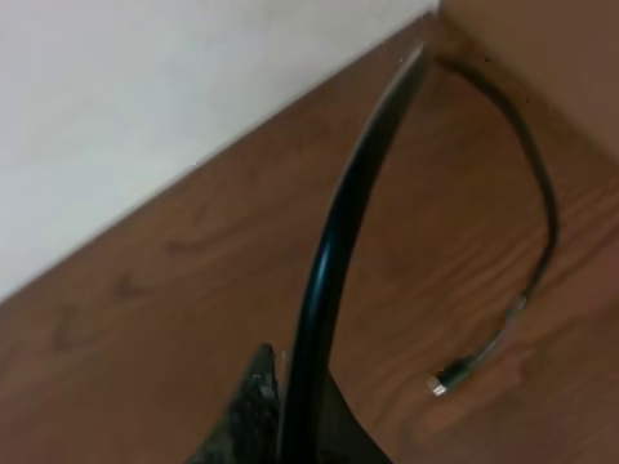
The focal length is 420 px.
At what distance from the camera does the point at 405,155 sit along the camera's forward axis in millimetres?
431

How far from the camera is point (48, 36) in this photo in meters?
0.289

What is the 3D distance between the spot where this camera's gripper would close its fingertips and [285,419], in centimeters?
3.1

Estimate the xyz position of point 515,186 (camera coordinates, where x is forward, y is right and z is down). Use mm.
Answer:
(397, 187, -42)

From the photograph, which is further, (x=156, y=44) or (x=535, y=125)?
(x=535, y=125)

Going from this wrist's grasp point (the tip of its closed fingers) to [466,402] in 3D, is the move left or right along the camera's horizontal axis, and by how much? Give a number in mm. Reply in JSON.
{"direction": "right", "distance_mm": 134}

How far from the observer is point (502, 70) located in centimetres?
43.7

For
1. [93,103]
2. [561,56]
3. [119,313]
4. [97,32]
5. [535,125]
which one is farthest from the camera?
[119,313]

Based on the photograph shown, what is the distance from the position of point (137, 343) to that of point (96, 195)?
0.537 feet

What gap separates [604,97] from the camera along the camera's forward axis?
372 mm

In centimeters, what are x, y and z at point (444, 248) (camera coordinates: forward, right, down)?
(39.2, 12.2, 1.5)

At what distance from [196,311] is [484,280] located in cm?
27.4

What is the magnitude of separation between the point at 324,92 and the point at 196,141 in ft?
0.509

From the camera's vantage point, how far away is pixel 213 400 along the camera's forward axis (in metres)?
0.390

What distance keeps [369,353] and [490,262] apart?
5.24 inches

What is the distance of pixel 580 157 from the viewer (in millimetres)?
392

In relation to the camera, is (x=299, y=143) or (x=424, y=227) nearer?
(x=424, y=227)

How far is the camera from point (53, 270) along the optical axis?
1.572ft

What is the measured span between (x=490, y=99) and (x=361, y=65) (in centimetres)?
14.3

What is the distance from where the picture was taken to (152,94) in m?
0.375

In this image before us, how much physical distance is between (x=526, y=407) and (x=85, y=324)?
0.432 m

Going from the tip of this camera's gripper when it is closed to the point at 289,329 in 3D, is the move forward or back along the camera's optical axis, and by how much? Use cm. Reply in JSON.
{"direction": "forward", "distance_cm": 30.2}

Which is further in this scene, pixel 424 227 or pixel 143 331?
pixel 143 331

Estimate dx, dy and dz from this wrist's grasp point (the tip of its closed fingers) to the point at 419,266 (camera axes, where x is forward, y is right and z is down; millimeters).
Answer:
(297, 108, -3)

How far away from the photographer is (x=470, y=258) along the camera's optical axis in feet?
1.262

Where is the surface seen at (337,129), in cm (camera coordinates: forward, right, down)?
(45.9, 2.9, -11.1)

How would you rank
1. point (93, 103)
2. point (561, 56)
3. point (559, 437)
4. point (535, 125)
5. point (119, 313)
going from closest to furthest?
point (559, 437)
point (93, 103)
point (561, 56)
point (535, 125)
point (119, 313)
